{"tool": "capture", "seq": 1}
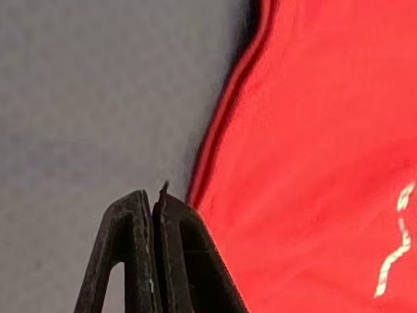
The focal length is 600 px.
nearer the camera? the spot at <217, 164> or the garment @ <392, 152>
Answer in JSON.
{"result": "spot at <217, 164>"}

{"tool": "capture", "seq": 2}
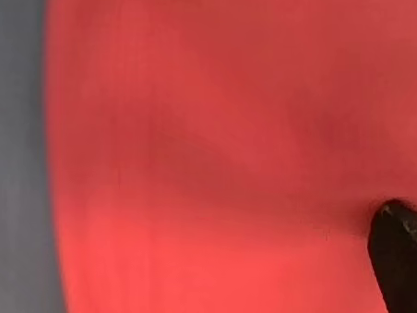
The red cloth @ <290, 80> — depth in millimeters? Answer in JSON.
{"result_mm": 131}

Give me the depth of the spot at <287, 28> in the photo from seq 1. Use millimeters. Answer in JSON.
{"result_mm": 281}

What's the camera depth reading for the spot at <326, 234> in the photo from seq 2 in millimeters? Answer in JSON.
{"result_mm": 144}

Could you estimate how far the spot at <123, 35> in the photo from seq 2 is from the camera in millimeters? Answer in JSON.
{"result_mm": 121}

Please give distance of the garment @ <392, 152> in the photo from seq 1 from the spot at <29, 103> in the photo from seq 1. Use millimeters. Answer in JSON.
{"result_mm": 238}

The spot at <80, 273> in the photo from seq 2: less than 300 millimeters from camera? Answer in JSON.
{"result": true}

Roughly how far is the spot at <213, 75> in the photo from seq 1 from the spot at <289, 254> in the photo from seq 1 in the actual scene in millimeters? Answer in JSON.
{"result_mm": 106}

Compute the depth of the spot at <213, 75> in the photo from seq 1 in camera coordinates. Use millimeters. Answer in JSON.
{"result_mm": 261}

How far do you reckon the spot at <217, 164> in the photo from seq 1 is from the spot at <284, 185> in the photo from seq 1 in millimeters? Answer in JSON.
{"result_mm": 58}

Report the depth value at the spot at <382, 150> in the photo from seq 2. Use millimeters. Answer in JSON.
{"result_mm": 140}

